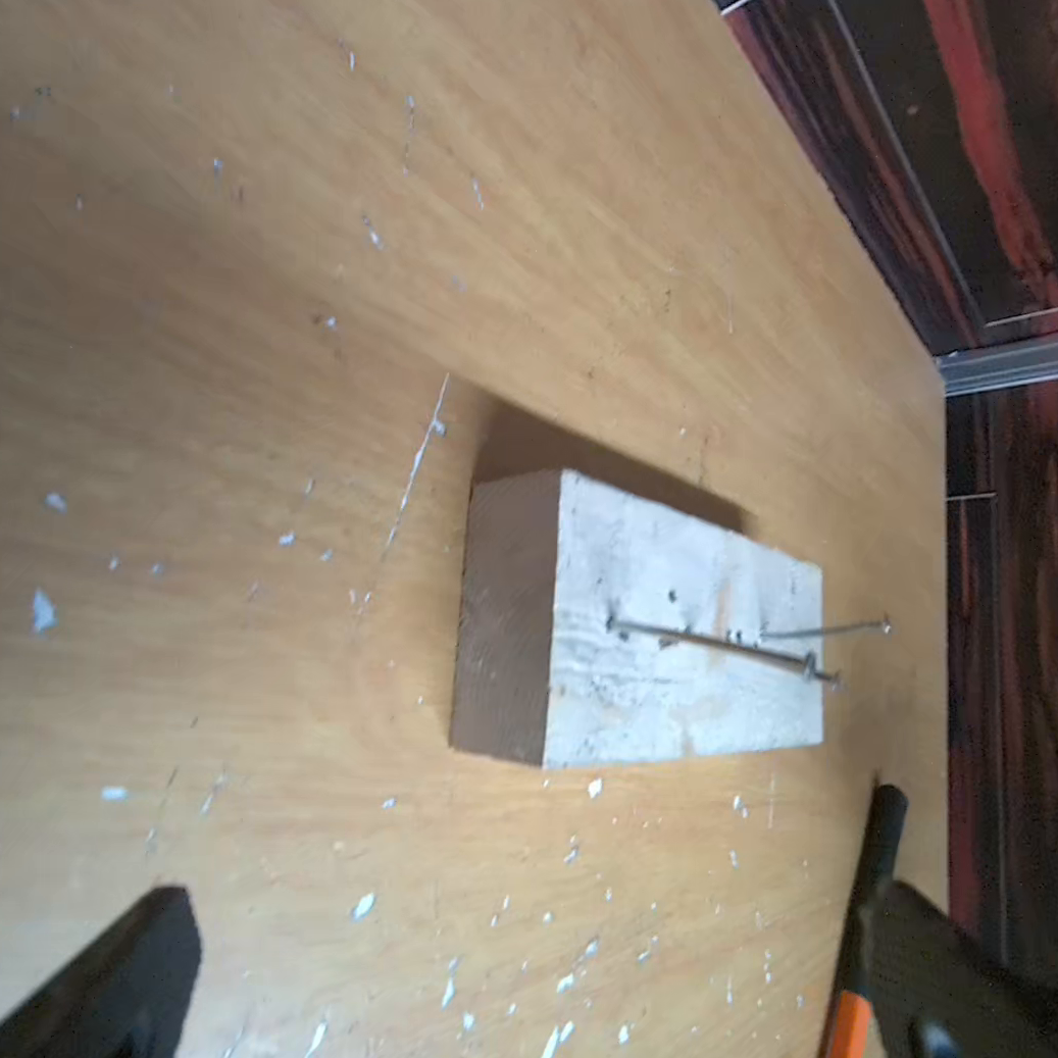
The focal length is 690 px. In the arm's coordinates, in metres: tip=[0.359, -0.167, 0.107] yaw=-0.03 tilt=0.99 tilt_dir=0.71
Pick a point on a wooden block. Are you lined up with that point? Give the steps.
Wooden block: pixel (576, 692)
Spot straight below the gripper: (205, 800)
Gap right in the picture ~ 0.084 m
Gap up in the picture ~ 0.020 m
Picture right, in the arm's axes = (cos(yaw), sin(yaw)) = (cos(-0.03), sin(-0.03)) = (1.000, -0.030)
Picture up, in the arm's axes = (-sin(yaw), cos(yaw)) = (0.030, 1.000)
Move = gap right * picture right + gap up * picture up = 0.084 * (1.000, -0.030) + 0.020 * (0.030, 1.000) = (0.085, 0.017) m
New position = tip + move = (0.359, -0.167) + (0.085, 0.017) = (0.444, -0.150) m
Length of the move = sqrt(0.085**2 + 0.017**2) = 0.087 m
Lined up (within 0.02 m)? 0.087 >= 0.02, so no
